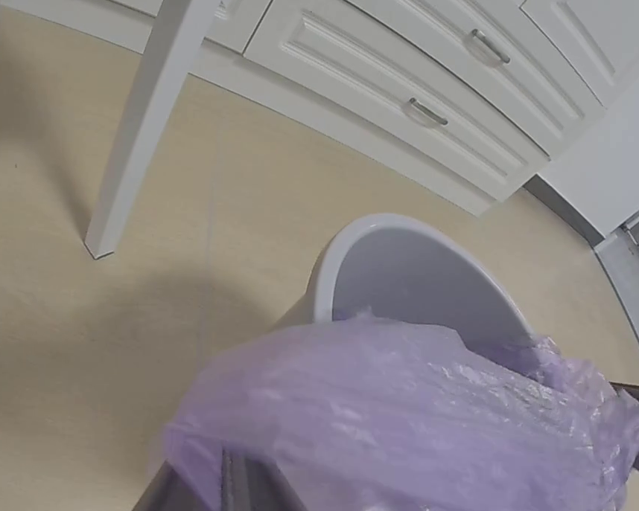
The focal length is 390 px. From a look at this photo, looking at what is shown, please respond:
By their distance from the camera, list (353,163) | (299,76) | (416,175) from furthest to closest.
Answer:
(416,175), (353,163), (299,76)

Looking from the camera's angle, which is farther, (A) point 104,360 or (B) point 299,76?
(B) point 299,76

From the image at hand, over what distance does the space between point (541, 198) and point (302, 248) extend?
1.78 metres

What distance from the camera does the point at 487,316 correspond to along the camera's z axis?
304mm

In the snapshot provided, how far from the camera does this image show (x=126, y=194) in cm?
30.5

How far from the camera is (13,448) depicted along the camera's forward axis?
0.22 m

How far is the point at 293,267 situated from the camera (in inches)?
21.01

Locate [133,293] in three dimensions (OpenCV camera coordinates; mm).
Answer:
(-187, 41, 361)

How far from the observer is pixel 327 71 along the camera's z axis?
71.2cm

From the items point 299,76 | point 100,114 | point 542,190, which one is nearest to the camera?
point 100,114

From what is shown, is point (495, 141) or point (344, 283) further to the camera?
point (495, 141)

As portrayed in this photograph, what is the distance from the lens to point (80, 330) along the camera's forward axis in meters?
0.30

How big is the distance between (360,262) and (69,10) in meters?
0.69

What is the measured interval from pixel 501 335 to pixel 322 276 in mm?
196

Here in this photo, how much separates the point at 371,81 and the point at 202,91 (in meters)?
0.33

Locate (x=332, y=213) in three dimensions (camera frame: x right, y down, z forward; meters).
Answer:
(0.023, -0.072, 0.672)

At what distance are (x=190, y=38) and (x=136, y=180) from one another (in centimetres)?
13.8

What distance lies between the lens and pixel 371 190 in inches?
32.06

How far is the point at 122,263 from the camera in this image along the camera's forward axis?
37.3 cm

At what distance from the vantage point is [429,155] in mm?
909

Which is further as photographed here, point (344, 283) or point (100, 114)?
point (100, 114)

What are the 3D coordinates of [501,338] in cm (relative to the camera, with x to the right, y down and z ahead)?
(14.5, 6.5, 30.1)

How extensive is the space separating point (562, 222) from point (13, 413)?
2414 mm
